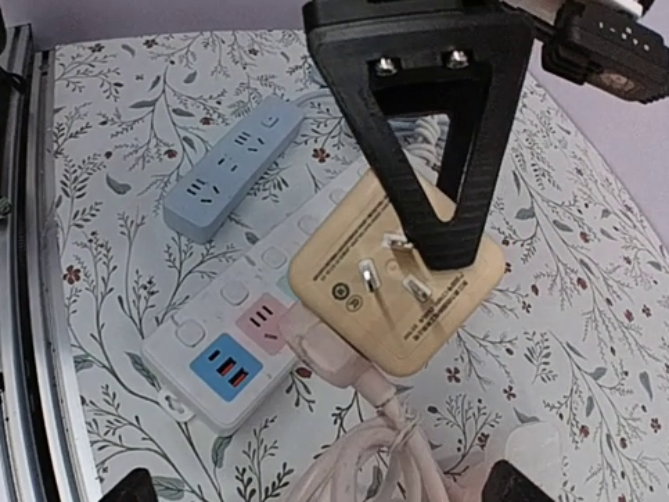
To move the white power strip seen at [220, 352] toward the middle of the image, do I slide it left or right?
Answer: Right.
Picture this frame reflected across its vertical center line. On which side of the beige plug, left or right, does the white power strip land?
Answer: Right.
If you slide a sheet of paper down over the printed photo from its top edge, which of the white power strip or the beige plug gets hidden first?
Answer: The beige plug.
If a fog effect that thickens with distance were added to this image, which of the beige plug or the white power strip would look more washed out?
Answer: The white power strip.
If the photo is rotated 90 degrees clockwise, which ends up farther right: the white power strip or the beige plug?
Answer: The beige plug.
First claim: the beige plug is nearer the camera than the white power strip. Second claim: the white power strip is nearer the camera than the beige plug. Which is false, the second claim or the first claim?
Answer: The second claim.
